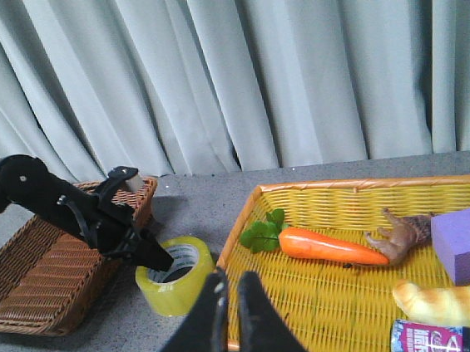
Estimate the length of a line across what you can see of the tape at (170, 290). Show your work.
Actual span ≈ 10.9 cm
Edge pixels: (148, 302), (207, 247)
Span in the image = √((207 - 148)² + (302 - 247)²) = 81 px
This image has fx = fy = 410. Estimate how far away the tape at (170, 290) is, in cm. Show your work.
Depth = focal length · actual span / span in the image = 410 · 10.9 / 81 = 55.2 cm
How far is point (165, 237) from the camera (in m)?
0.711
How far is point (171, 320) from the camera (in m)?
0.552
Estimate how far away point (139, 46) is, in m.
0.696
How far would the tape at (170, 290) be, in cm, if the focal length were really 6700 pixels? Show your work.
Depth = focal length · actual span / span in the image = 6700 · 10.9 / 81 = 901.6 cm
